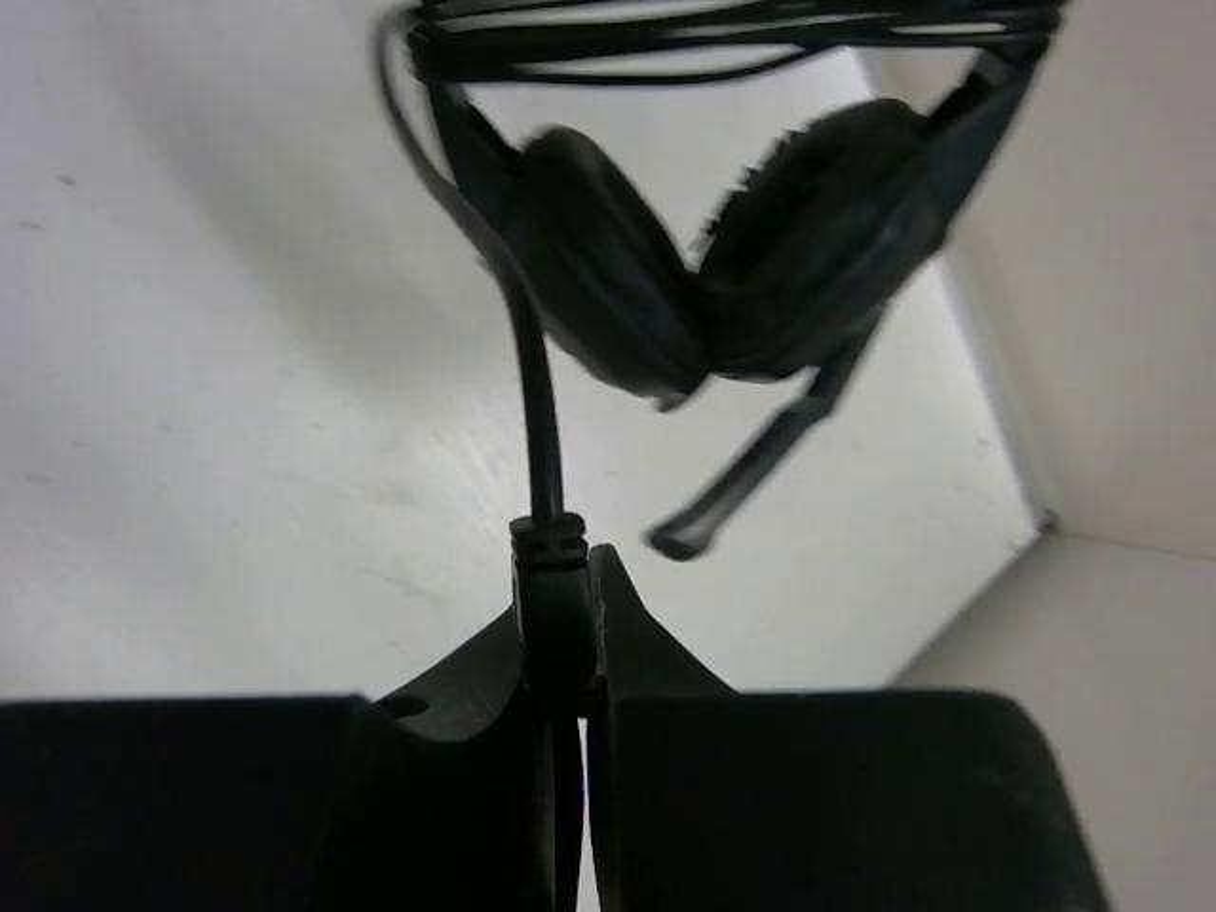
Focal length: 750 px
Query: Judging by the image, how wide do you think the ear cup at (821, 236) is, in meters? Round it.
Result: Approx. 0.06 meters.
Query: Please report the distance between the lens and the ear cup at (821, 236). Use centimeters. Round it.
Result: Approx. 20 centimeters.
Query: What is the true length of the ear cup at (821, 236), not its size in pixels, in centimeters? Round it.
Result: Approx. 8 centimeters.
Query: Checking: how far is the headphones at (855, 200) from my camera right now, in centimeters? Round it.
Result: Approx. 20 centimeters.
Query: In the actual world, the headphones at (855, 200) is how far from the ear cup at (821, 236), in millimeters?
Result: Approx. 12 millimeters.
